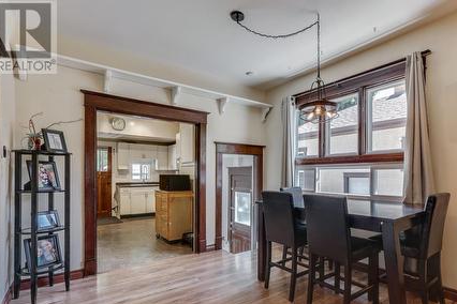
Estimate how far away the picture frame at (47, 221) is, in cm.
258.6
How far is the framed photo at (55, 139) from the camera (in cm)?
262.7
